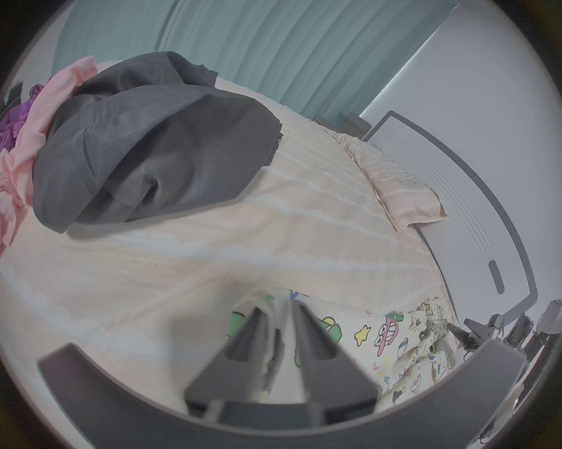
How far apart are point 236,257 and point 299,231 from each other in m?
0.085

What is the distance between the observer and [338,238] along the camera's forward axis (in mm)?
219

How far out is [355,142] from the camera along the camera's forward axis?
72.6 centimetres

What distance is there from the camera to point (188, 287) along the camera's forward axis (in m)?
0.093

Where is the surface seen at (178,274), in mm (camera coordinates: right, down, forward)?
(-74, 36, 94)

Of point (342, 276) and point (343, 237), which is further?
point (343, 237)

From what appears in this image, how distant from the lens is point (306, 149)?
395 mm

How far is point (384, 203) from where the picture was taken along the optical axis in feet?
1.651

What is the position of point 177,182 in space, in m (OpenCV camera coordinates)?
(-0.075, -0.031, 0.096)

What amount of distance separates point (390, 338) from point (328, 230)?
0.541ft

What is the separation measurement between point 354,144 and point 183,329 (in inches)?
36.81

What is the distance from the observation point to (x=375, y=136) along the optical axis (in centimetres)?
96.1

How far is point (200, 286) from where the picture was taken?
3.86 inches

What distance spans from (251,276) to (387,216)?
0.511 metres

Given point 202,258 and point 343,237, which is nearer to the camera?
point 202,258

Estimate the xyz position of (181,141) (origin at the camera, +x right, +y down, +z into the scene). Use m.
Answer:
(-0.069, -0.057, 0.085)

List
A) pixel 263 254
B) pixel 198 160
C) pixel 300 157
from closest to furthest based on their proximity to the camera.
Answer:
pixel 198 160, pixel 263 254, pixel 300 157

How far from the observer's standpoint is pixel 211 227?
130mm

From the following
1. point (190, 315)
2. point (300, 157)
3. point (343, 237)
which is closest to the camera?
point (190, 315)

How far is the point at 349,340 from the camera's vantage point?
104 mm

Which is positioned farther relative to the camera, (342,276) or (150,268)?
(342,276)

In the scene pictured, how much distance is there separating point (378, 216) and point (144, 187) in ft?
1.582

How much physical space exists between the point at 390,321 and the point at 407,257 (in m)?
0.339
